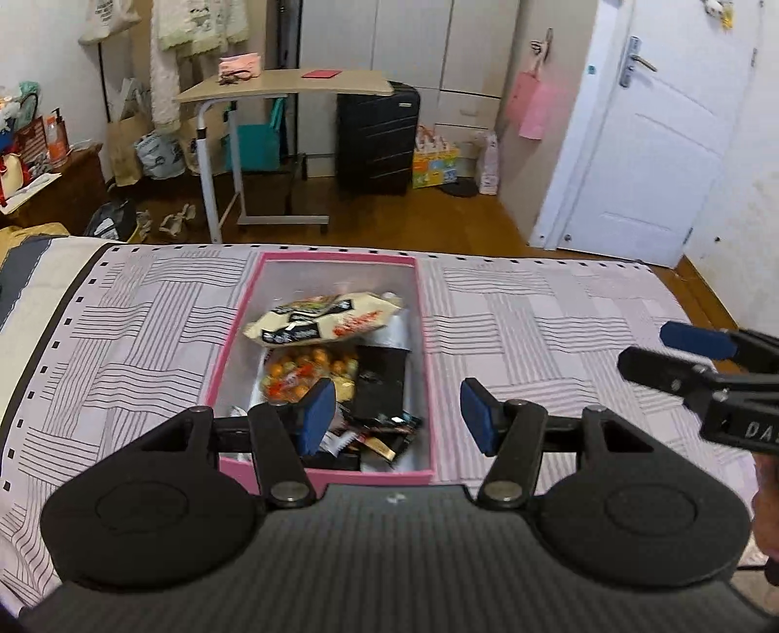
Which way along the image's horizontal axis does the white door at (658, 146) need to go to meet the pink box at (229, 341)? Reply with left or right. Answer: left
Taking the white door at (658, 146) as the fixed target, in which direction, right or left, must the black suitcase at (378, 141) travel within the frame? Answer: right
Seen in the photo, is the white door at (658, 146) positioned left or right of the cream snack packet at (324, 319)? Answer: right
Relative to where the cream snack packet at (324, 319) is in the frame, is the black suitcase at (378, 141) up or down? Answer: up
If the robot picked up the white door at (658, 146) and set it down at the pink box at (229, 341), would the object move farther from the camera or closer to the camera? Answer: closer
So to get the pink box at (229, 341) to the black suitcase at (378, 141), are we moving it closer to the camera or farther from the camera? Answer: farther
